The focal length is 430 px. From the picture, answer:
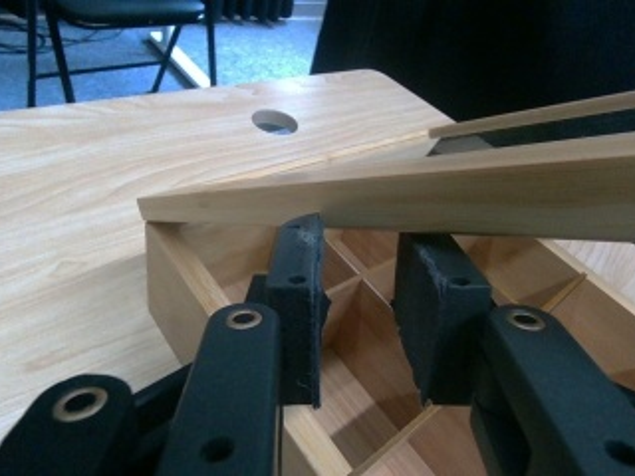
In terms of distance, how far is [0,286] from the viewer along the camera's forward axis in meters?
0.251

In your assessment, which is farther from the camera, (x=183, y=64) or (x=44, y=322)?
(x=183, y=64)

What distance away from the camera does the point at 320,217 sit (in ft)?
0.366

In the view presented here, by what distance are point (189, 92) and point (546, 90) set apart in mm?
1039

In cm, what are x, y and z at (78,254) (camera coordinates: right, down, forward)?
(-15.6, 1.1, 28.1)

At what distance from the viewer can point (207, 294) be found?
0.631 feet

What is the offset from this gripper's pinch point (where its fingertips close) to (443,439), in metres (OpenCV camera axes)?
(0.054, 0.095, 0.105)

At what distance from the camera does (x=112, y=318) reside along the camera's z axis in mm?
254

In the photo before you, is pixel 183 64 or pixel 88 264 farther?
pixel 183 64

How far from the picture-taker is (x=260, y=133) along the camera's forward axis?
439mm

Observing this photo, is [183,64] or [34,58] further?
[183,64]

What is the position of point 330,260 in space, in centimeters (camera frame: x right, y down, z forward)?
(0.7, 1.3, 23.9)

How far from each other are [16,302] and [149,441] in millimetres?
239

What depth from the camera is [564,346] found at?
0.064m

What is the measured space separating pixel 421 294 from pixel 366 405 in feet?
0.601

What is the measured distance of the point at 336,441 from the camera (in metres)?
0.229

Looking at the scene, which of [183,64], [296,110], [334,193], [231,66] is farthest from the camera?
[231,66]

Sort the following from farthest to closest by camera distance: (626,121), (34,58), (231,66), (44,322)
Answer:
(231,66)
(34,58)
(44,322)
(626,121)

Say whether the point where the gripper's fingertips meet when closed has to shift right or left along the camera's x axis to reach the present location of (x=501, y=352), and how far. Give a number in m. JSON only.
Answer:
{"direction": "right", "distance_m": 0.018}

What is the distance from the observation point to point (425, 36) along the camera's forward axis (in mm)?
1290

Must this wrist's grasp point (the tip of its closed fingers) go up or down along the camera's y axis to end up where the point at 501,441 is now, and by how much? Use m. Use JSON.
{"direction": "down", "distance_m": 0.024}

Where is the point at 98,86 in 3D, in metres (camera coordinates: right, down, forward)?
(-0.781, -0.541, 1.530)

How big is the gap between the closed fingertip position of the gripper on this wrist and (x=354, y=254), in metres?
0.211

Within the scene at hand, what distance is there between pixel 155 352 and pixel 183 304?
5.7 cm

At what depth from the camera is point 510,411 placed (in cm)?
6.7

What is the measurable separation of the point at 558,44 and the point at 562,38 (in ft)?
0.051

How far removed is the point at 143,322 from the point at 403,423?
16.1 centimetres
